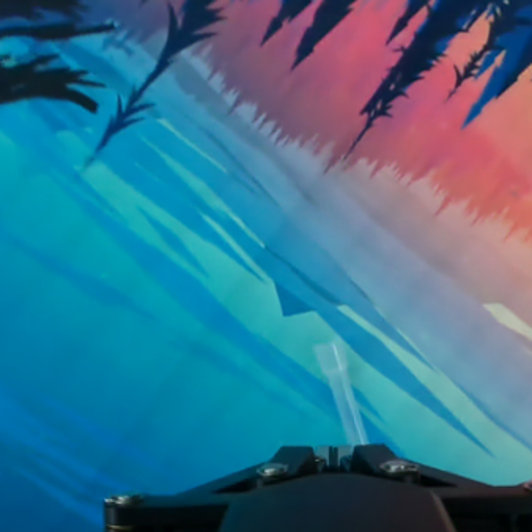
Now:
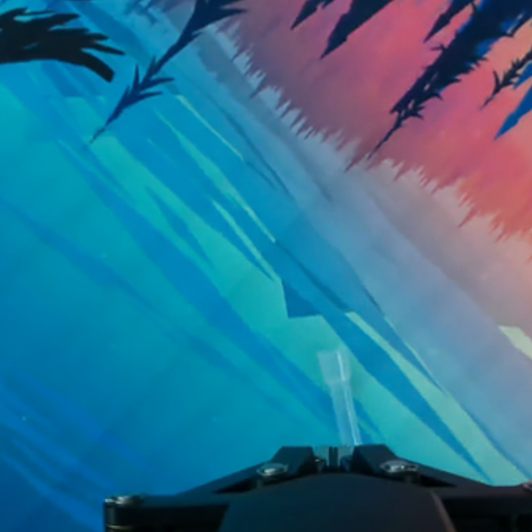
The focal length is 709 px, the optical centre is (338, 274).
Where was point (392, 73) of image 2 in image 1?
[358, 77]
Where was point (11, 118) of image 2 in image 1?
[6, 156]
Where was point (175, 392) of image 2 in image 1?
[185, 397]
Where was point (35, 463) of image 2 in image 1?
[61, 477]
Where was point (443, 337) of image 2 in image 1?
[431, 320]
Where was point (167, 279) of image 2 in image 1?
[167, 292]
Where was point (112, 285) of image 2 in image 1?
[116, 303]
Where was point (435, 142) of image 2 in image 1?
[405, 138]
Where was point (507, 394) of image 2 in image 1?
[497, 367]
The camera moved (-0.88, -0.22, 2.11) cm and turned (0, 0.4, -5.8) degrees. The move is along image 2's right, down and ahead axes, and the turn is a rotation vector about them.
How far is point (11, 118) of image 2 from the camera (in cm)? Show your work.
Match in image 1: (6, 156)
Lens distortion: small
Without the rotation = (6, 156) rotated by (0, -0.4, 5.8) degrees = (14, 122)
Parallax in y = 122 − 118 = 4 px, too small to triangulate
Estimated depth ≈ 35.6 cm
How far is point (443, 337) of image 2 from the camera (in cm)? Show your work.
Match in image 1: (431, 320)
Lens distortion: small
Without the rotation = (431, 320) rotated by (0, -0.4, 5.8) degrees = (421, 329)
Parallax in x = 421 − 443 = -22 px
Pixels from centre = 421 − 338 = 83 px
Depth = (focal length × move right − pixels from centre × move ahead) / parallax = (709 × (-0.88) − 83 × 2.11) / (-22) = (-623.92 − 175.13) / (-22) = -799.05 / (-22) = 36.3 cm
